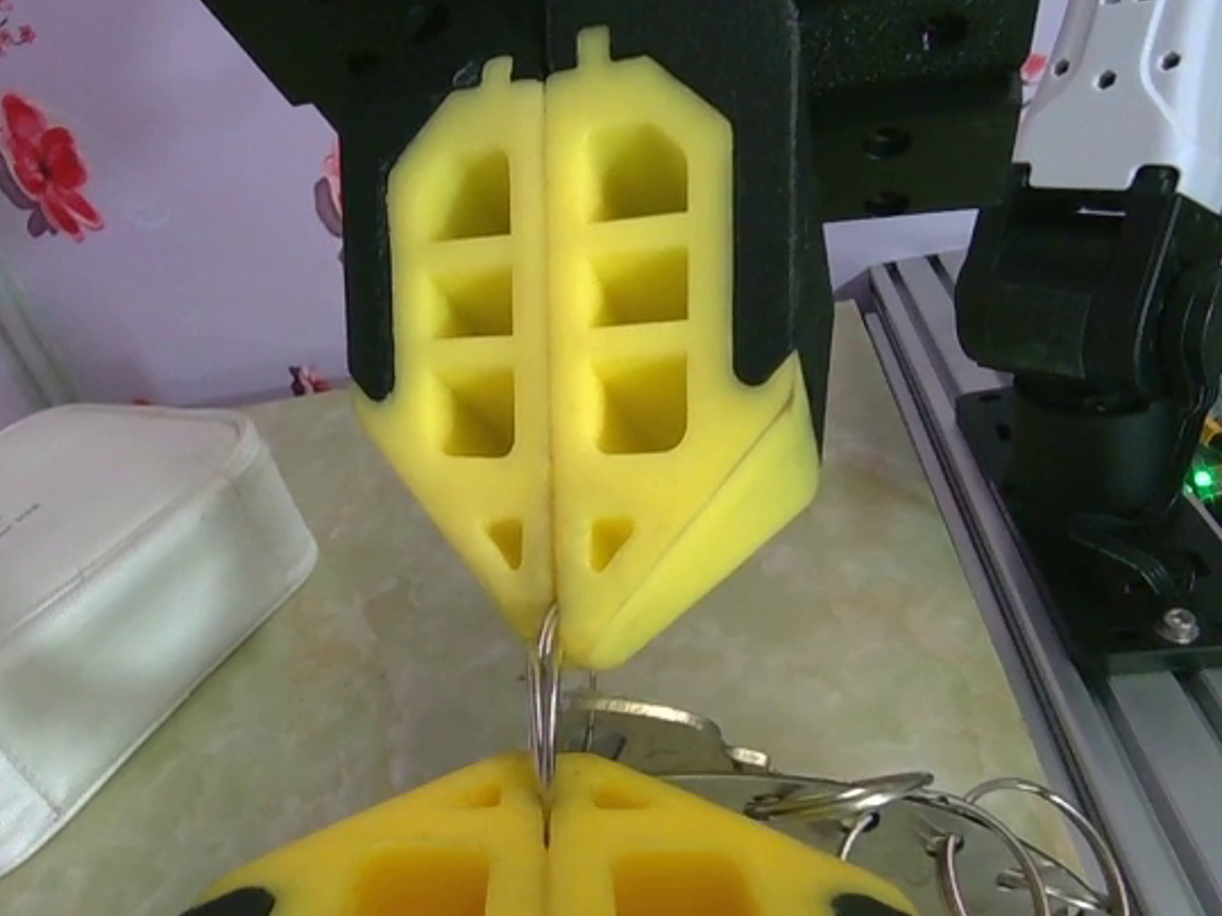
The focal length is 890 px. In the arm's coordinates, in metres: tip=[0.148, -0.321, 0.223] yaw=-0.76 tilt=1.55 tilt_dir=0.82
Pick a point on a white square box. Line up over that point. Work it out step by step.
White square box: at (14, 604)
Spot straight below the gripper: below the image
Offset right in the image ≈ -0.278 m
Offset up in the image ≈ 0.234 m
Image right, in the arm's axes = (cos(yaw), sin(yaw)) = (cos(-0.76), sin(-0.76)) = (0.725, -0.689)
Image up, in the arm's axes = (-sin(yaw), cos(yaw)) = (0.689, 0.725)
Move = offset right × image right + offset up × image up = -0.278 × (0.725, -0.689) + 0.234 × (0.689, 0.725) = (-0.040, 0.361) m
Goal = tip + move = (0.148, -0.321) + (-0.040, 0.361) = (0.108, 0.040) m
Length of the move = √((-0.040)² + 0.361²) = 0.363 m
Lined up before moving (within 0.02 m)? 0.363 ≥ 0.02, so no
